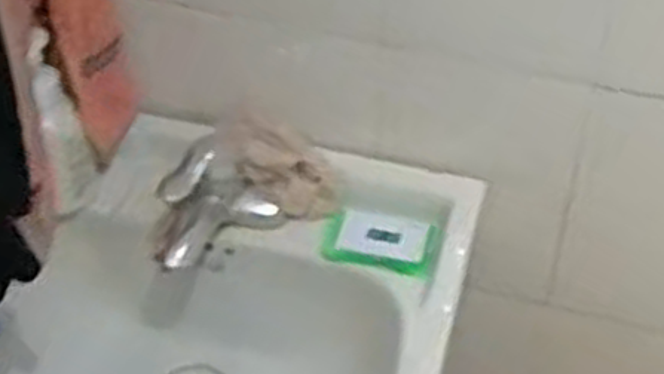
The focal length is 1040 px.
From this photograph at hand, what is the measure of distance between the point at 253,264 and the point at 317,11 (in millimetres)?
279

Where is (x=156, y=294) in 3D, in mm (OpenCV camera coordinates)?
(-181, 112, 1083)

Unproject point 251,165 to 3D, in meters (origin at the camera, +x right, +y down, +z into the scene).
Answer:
(-0.082, -0.022, 1.078)

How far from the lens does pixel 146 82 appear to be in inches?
44.32

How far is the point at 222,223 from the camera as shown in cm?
107.3

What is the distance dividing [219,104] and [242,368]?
0.29 meters

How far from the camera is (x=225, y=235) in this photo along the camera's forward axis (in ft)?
3.56

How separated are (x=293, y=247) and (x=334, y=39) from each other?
9.19 inches

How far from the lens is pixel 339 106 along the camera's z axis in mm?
1193

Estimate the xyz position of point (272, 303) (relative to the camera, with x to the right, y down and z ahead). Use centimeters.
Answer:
(-6.3, 12.5, 111.3)

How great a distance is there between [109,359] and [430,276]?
0.35m

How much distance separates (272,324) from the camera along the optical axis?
43.95 inches

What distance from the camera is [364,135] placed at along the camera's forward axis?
3.956 feet

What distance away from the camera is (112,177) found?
1.14m

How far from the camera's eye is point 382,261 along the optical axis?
3.388 feet

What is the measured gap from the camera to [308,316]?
1117mm
